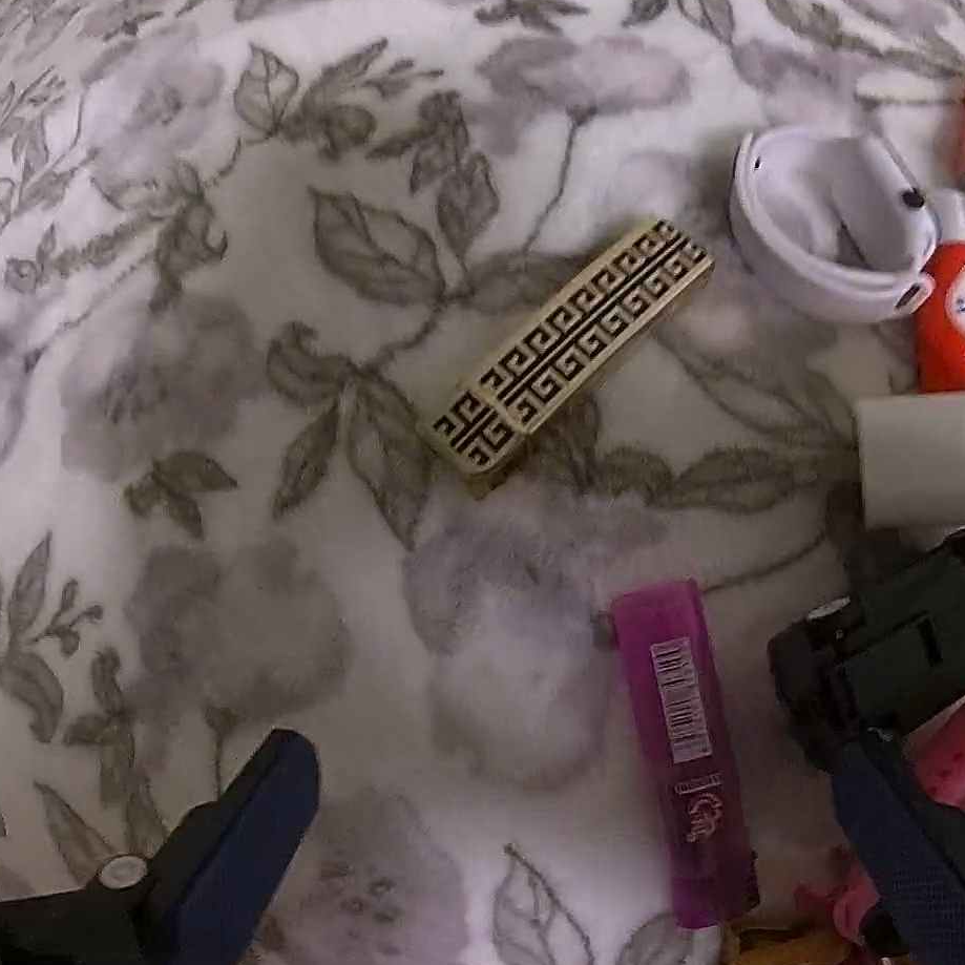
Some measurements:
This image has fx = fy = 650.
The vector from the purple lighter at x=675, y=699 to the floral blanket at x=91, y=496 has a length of 0.169 meters.
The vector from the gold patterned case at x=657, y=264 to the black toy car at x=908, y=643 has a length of 0.102 meters.
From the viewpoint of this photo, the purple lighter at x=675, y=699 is 0.135 meters away.
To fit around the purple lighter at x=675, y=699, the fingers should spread 0.019 meters.
